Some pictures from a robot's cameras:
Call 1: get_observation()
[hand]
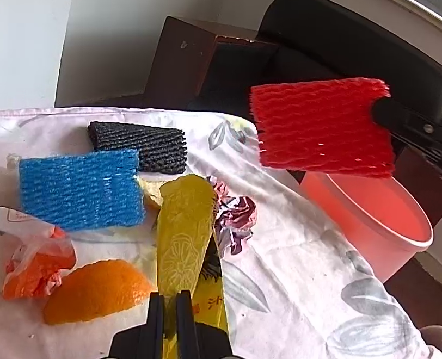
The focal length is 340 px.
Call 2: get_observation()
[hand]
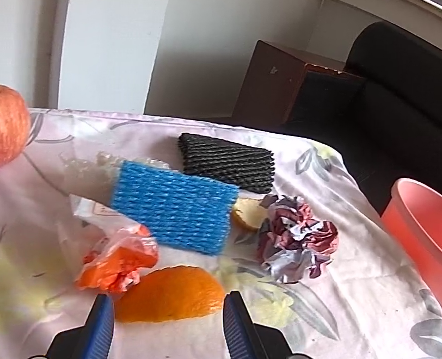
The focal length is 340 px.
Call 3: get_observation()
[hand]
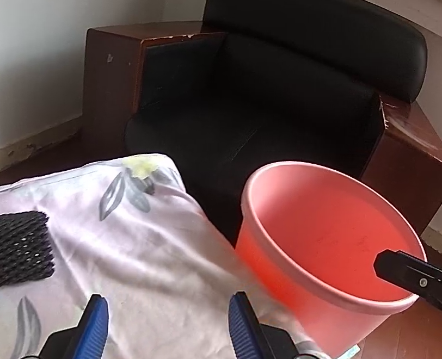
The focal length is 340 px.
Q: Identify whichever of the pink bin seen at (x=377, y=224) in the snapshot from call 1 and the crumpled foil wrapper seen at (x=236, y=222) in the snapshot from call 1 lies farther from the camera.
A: The pink bin is further away.
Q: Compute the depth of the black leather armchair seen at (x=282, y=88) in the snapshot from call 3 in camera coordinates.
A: Roughly 1.07 m from the viewpoint.
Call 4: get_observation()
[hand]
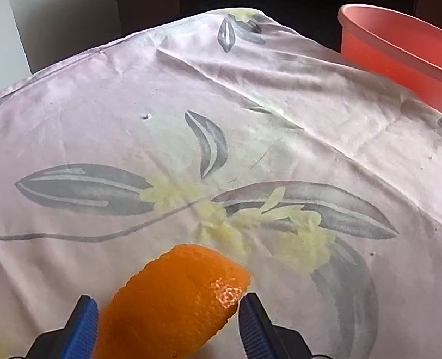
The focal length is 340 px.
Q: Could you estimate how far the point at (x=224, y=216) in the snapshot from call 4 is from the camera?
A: Close to 0.18 m.
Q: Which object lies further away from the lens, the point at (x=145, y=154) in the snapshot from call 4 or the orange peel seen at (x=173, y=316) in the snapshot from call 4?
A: The point at (x=145, y=154) in the snapshot from call 4 is further away.
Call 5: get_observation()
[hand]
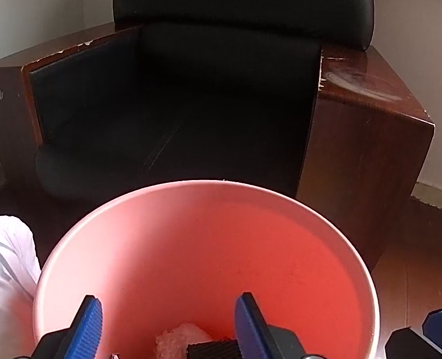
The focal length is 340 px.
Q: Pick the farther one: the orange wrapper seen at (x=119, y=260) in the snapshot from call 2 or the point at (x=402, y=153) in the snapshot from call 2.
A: It's the point at (x=402, y=153) in the snapshot from call 2.
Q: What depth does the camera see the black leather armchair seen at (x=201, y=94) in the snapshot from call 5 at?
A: The depth is 0.94 m.
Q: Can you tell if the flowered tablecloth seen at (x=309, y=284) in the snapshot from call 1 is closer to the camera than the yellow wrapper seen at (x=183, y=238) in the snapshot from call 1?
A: no
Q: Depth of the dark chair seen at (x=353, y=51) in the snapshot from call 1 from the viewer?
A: The dark chair seen at (x=353, y=51) in the snapshot from call 1 sits about 1.17 m away.
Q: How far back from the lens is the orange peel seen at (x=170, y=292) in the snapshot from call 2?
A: It's about 0.19 m away.
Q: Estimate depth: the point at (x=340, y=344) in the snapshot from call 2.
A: Depth: 0.22 m.
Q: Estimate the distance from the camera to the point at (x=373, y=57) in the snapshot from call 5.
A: Close to 0.77 m.
